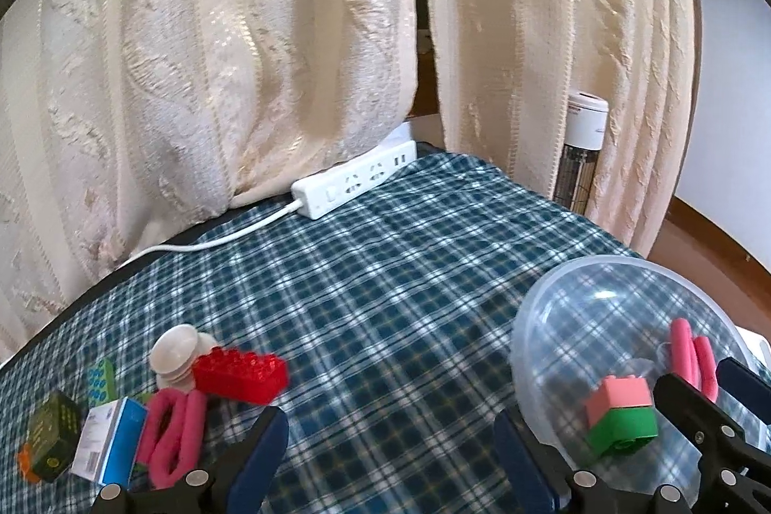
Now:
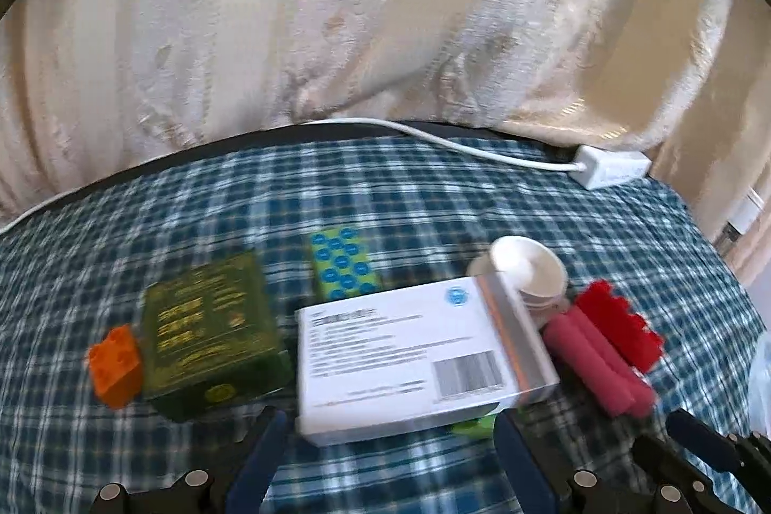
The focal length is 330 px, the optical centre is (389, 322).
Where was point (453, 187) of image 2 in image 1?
[178, 290]
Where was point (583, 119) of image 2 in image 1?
[304, 151]
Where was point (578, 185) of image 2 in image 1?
[307, 220]
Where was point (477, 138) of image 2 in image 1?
[223, 224]
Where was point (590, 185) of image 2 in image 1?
[317, 214]
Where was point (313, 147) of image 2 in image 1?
[115, 292]
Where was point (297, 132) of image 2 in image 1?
[110, 280]
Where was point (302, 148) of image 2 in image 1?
[109, 295]
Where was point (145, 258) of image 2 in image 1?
[41, 402]
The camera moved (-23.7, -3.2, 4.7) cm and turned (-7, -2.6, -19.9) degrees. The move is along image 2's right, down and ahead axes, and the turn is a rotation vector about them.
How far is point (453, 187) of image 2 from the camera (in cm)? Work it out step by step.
Same point in image 1: (178, 290)
Lens distortion: too large to triangulate
Depth: about 25.5 cm
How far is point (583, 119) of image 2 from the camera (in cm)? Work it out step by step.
Same point in image 1: (304, 151)
Lens distortion: too large to triangulate
Depth: about 28.2 cm
